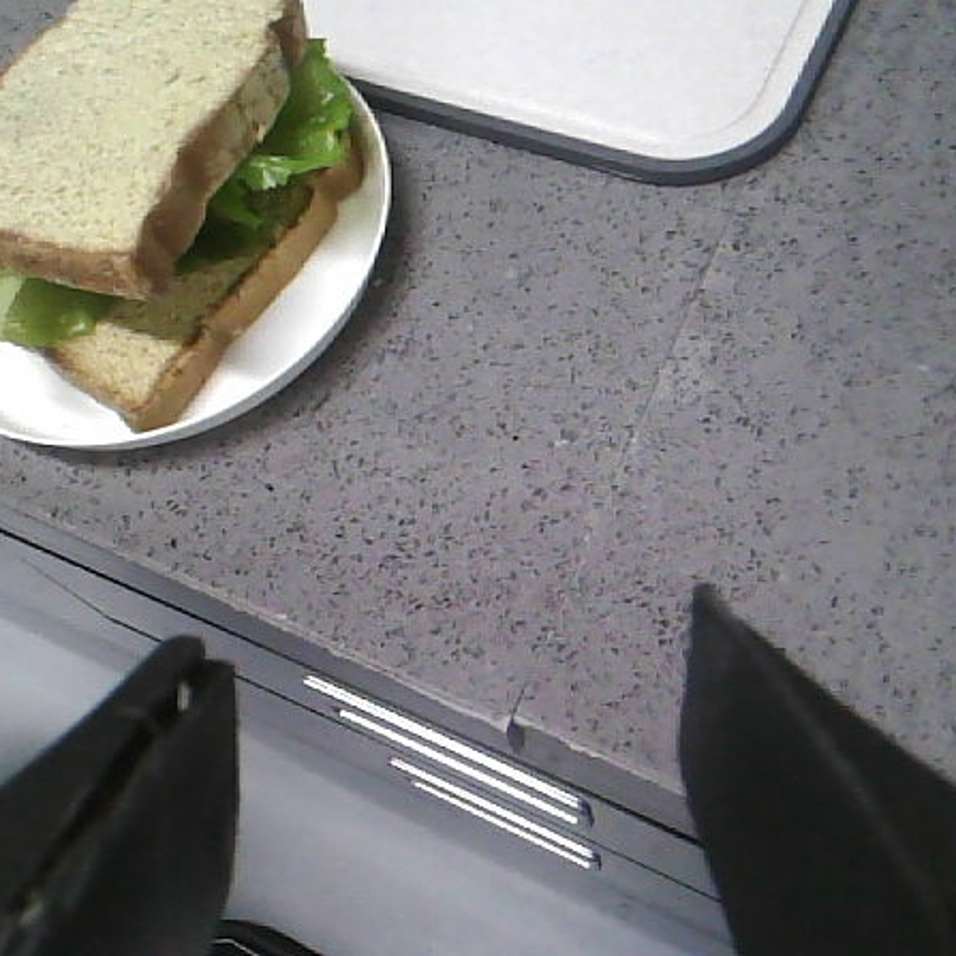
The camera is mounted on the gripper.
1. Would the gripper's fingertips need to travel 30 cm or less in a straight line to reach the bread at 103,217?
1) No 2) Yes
2
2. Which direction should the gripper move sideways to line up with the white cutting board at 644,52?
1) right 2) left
1
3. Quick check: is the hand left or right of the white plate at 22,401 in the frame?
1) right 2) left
1
